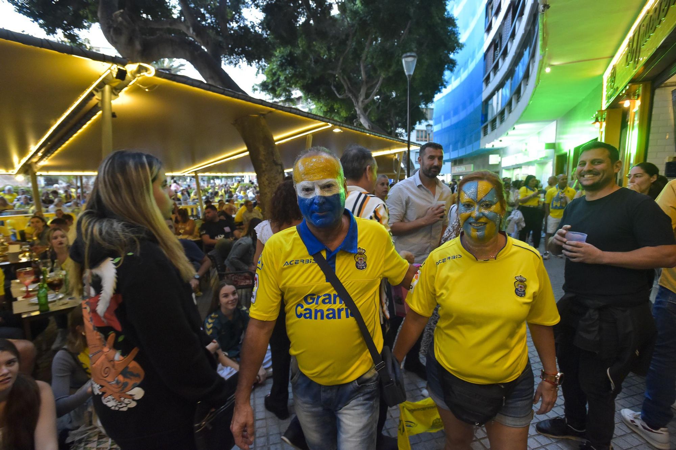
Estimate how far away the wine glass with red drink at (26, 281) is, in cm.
426.2
